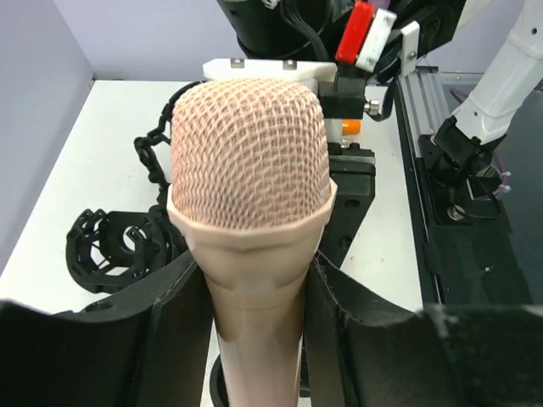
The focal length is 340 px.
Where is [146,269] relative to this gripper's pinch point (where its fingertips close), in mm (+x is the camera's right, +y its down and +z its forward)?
(-117, 44, 179)

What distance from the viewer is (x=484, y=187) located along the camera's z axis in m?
0.604

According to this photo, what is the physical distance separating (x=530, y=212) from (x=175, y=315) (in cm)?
70.6

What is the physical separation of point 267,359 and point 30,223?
2.166 ft

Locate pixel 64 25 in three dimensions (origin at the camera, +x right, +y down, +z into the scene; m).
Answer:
(-0.443, -0.395, 0.713)

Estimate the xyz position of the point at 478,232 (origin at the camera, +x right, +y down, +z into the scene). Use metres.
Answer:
(0.360, 0.044, 0.569)

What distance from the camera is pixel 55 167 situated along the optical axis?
672 millimetres

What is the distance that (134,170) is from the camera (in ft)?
2.173

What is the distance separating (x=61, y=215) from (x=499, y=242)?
2.564 feet

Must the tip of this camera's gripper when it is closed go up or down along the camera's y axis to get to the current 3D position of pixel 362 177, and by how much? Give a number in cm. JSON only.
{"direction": "up", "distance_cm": 3.2}

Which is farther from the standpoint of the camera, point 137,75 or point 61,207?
point 137,75

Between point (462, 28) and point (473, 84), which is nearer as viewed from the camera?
point (462, 28)

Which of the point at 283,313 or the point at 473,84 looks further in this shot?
the point at 473,84

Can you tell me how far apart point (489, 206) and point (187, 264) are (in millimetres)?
633

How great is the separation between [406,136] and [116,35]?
26.44 inches

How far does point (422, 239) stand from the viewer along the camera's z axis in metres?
0.573

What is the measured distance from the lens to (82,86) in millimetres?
785

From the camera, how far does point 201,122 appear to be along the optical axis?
0.260 ft

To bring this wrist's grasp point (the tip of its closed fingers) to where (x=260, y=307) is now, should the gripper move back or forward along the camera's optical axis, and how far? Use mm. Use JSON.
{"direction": "back", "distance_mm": 46}

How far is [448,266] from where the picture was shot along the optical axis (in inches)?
21.40

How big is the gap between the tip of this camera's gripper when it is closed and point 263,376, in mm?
53

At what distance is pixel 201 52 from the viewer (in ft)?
2.517

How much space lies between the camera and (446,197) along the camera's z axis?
1.954ft

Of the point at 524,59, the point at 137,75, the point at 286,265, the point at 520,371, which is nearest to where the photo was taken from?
the point at 520,371

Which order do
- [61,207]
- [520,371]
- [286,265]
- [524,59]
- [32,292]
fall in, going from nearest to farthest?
[520,371] < [286,265] < [524,59] < [32,292] < [61,207]

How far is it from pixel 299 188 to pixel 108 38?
2.782 ft

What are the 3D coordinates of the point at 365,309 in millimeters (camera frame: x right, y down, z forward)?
(21, 23, 74)
